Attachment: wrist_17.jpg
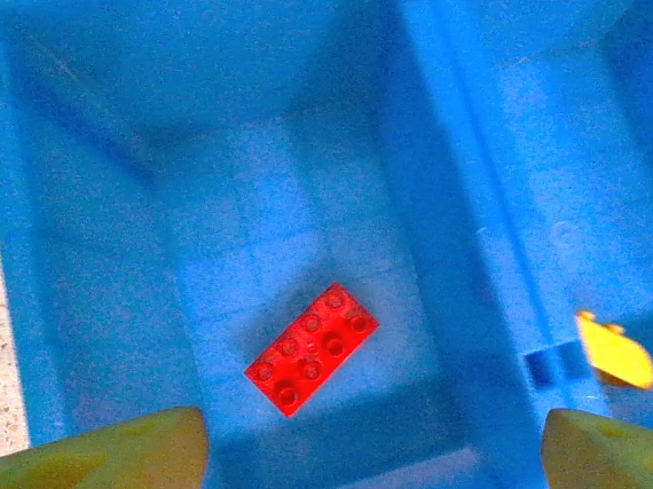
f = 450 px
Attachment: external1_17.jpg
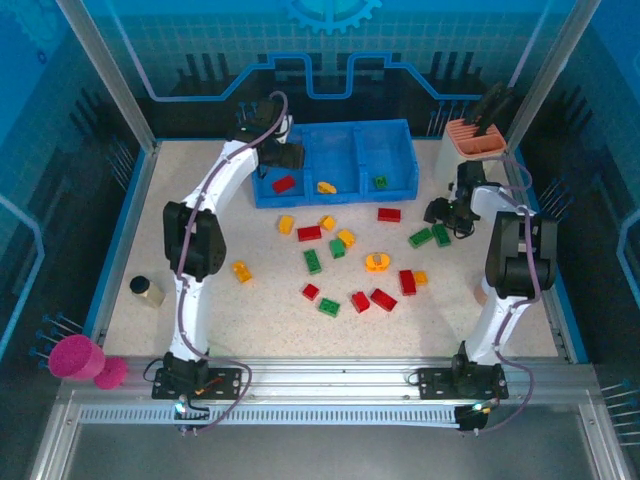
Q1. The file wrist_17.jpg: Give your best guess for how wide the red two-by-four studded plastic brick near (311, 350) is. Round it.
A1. About 3cm.

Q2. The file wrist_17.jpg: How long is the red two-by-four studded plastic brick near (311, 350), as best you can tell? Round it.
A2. Roughly 6cm at its longest.

